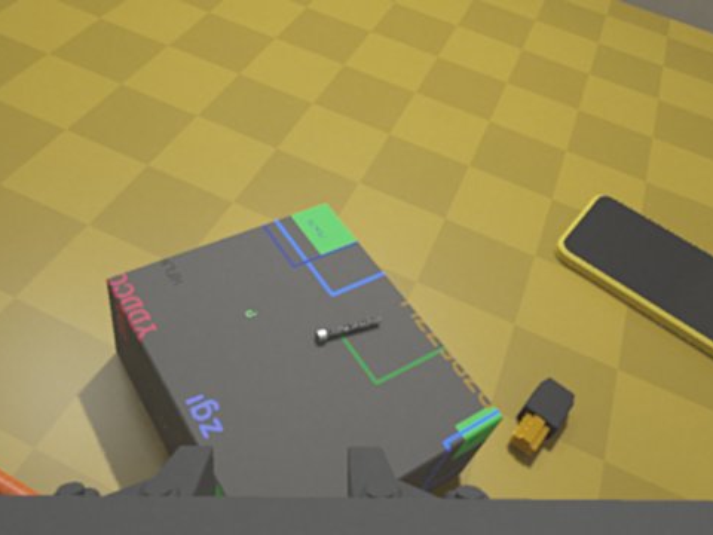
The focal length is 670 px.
How far off is the plug at <541, 415> from whoever took this picture? Give it in centimetres.
About 31.4 centimetres.
I'd like the distance from the camera to the box at <271, 373>. Give it in centimetres.
About 25.1 centimetres.
Where along the depth axis is the phone at <685, 290>, counting from the camera? Give it in centimetres.
About 39.5 centimetres.
Compute the norm of the vector from pixel <372, 329> to the box at <271, 373>. Give it in centimetres.
About 4.7 centimetres.
Give me the range from the camera to the bolt at <345, 329>. Give it in centimetres.
About 26.7 centimetres.
Tell me the distance from the camera to pixel <704, 421>. Give it in centimetres.
About 34.7 centimetres.
